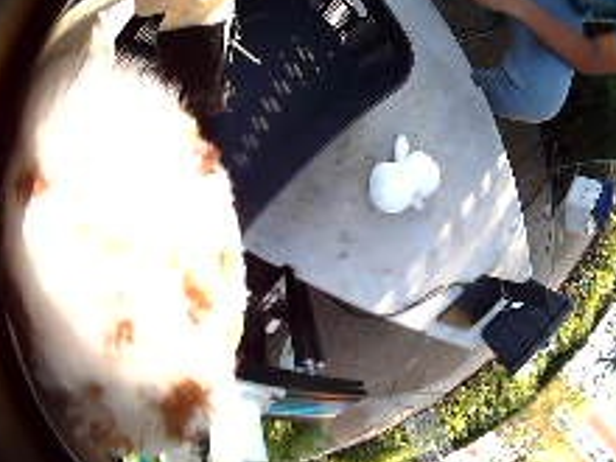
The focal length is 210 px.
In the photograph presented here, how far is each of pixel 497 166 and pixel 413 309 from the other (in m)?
0.506

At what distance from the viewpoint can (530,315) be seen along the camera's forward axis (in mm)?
597

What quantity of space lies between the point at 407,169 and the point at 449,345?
246.9cm

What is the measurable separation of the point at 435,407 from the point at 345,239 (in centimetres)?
507.6

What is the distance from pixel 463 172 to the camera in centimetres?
38.5

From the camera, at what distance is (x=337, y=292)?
1.680 ft

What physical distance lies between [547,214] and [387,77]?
88.99 inches

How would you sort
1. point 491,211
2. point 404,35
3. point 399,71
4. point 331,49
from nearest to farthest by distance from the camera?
1. point 404,35
2. point 399,71
3. point 331,49
4. point 491,211

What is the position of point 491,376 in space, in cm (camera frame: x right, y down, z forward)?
(329.3, 304.0, 256.0)

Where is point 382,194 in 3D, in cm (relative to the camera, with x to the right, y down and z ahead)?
(11.4, -5.7, 31.5)

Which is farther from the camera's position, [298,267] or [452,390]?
[452,390]

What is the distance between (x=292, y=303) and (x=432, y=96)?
0.547m

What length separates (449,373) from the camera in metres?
2.333

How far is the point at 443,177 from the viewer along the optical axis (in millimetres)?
387

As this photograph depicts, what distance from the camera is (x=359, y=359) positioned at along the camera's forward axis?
1577 millimetres

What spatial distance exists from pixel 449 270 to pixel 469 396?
465.3 cm

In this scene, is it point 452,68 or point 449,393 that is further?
point 449,393

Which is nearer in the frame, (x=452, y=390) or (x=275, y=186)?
(x=275, y=186)

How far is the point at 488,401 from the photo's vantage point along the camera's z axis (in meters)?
2.316

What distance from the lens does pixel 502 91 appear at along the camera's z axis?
0.965 ft

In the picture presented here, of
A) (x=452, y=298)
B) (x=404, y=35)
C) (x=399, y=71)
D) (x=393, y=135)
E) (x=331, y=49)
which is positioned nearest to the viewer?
(x=404, y=35)

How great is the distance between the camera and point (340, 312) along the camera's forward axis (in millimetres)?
1269

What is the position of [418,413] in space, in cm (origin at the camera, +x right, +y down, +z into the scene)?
(187.7, 378.5, 303.8)
